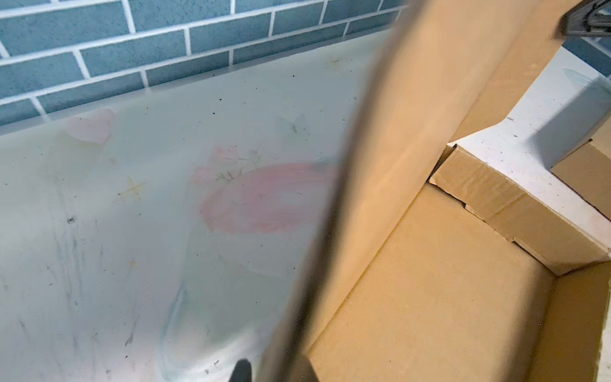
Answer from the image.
<question>Is the camera closer to point x=113, y=116 than to point x=578, y=91? Reply YES or NO.</question>
<answer>YES</answer>
<question>Can you tell how far point x=53, y=361 is from the camera? In inches, please. Number only.</question>
<answer>8.0</answer>
<question>Which lies at the greater depth: point x=485, y=234 or point x=97, y=221?</question>
<answer>point x=485, y=234</answer>
<question>Can you estimate how far point x=109, y=119 is from point x=485, y=234? In inches, please. Number only.</question>
<answer>17.1</answer>
<question>distance point x=97, y=221 and point x=578, y=91
In inches, please. Number only.</question>
<answer>28.8</answer>
<question>Determine the distance from point x=576, y=316 to point x=113, y=116. In inches, please. Number only.</question>
<answer>19.3</answer>
<question>At what distance from the camera does point x=109, y=119 appear? In inches, please. Number only.</question>
<answer>12.7</answer>
<question>How far is point x=576, y=316 from where the picture was taken? In inches, please. Number only.</question>
<answer>11.3</answer>
